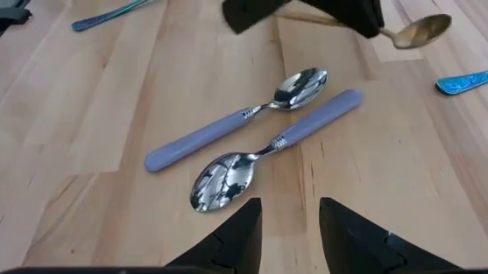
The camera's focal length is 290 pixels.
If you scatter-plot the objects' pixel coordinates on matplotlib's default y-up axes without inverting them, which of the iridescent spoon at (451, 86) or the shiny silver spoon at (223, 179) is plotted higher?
the shiny silver spoon
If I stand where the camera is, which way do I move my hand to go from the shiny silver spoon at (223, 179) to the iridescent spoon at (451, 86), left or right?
right
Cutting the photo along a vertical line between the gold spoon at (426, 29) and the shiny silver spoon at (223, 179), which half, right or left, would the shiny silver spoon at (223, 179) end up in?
left
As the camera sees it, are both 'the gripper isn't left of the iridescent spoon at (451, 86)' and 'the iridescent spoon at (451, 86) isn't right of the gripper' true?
no
